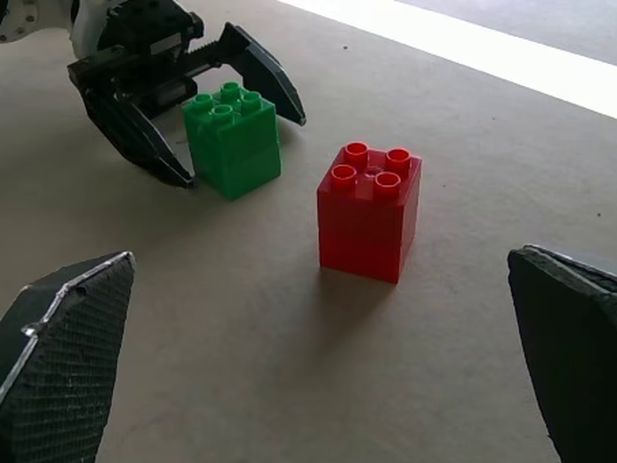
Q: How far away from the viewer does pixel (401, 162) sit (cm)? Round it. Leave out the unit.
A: 19
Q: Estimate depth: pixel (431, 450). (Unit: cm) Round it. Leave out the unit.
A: 16
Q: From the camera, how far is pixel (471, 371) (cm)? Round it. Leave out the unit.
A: 18
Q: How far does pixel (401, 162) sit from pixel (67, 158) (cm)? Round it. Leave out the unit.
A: 19
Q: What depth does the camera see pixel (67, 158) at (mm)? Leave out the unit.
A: 280
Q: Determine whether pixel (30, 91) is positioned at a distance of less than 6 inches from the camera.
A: no
